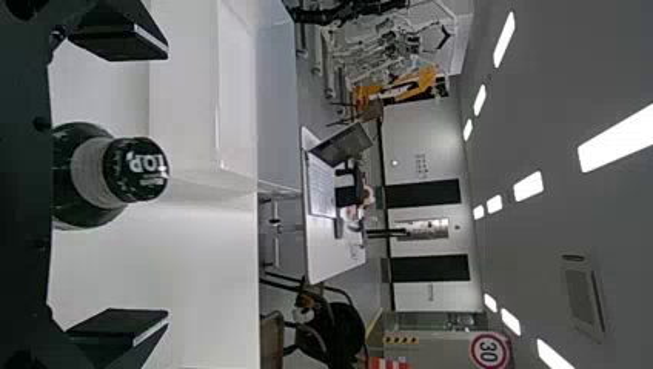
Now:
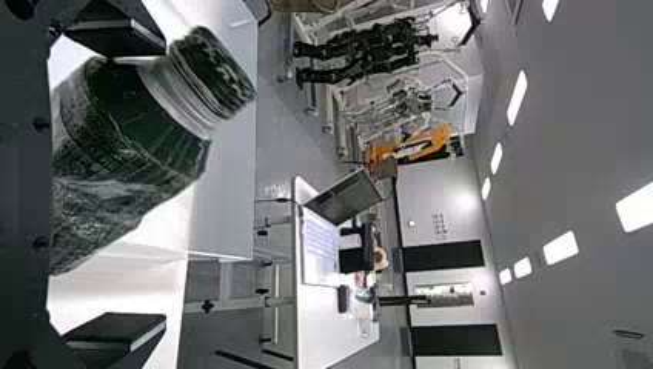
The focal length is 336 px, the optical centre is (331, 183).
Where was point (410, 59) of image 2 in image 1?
[400, 2]
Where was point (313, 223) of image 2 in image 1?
[316, 166]
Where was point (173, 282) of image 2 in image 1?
[249, 209]
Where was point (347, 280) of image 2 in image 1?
[341, 213]
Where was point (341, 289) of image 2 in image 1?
[336, 220]
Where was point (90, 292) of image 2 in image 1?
[220, 211]
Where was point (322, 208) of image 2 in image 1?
[323, 153]
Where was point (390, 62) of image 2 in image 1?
[380, 3]
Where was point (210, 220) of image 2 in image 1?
[270, 168]
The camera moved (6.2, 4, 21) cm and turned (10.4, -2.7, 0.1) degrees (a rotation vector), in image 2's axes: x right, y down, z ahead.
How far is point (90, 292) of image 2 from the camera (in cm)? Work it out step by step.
In image 1: (220, 211)
Lens distortion: small
Without the rotation = (220, 211) rotated by (-10.4, 2.7, -0.1) degrees = (234, 273)
Shift in x = 234 − 90 = 144 px
Pixels from centre = 234 − 331 = -97 px
Depth = (focal length × move right − pixels from centre × move ahead) ÷ shift = (336 × 6.2 − (-97) × 21) ÷ 144 = (2083.2 − (-2037)) ÷ 144 = 4120.2 ÷ 144 = 28.6 cm
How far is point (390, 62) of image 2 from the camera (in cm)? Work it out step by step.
In image 1: (380, 3)
Lens distortion: small
Without the rotation = (380, 3) rotated by (-10.4, 2.7, -0.1) degrees = (392, 74)
Shift in y = 74 − 62 = 12 px
Pixels from centre = 74 − 183 = -109 px
Depth = (focal length × move down − pixels from centre × move ahead) ÷ shift = (336 × 4 − (-109) × 21) ÷ 12 = (1344 − (-2289)) ÷ 12 = 3633 ÷ 12 = 302.8 cm
